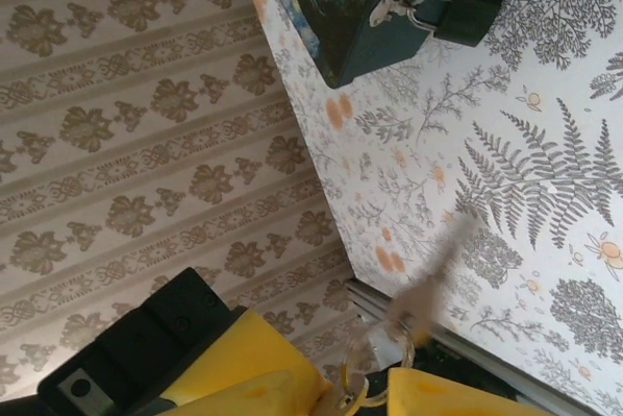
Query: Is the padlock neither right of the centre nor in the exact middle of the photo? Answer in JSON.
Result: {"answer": "no"}
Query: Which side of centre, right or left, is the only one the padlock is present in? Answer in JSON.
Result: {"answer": "right"}
